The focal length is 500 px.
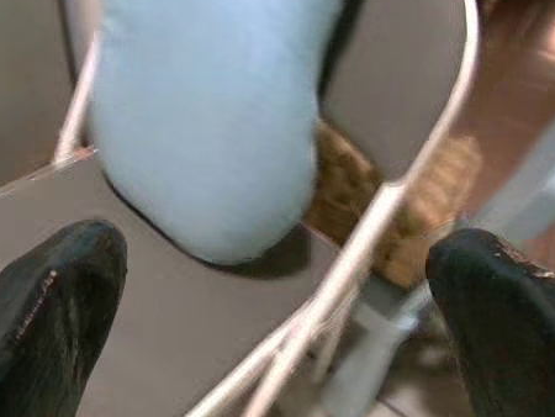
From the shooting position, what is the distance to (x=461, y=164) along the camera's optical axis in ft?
2.737

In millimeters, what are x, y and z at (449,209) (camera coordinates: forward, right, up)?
(754, 249, -1)

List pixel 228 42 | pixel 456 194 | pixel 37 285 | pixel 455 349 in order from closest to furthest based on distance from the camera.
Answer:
pixel 37 285
pixel 455 349
pixel 228 42
pixel 456 194

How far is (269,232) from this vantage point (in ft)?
1.682

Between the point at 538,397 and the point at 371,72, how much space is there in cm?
42.9

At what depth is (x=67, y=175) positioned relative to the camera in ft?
2.100

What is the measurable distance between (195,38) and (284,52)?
0.093 m

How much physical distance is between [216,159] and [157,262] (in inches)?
5.92

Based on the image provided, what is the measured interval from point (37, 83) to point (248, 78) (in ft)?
1.780

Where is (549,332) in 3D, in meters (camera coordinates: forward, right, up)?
(0.071, 0.037, -0.017)

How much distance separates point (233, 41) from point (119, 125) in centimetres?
18.4

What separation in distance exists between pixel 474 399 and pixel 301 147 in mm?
383

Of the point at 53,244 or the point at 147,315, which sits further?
the point at 147,315

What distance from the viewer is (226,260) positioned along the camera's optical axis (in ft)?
1.798

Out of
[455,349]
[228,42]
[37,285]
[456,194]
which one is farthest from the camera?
[456,194]

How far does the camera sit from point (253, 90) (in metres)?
0.451

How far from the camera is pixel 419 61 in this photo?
45.6 centimetres

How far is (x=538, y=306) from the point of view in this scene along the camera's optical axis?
0.074m

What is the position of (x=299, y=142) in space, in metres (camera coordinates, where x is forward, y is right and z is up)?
(0.463, 0.019, 0.061)

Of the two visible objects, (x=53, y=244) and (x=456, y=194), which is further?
(x=456, y=194)

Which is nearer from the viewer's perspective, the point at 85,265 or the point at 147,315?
the point at 85,265

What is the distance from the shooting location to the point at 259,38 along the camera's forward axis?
439 mm

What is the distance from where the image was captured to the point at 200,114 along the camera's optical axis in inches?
19.08
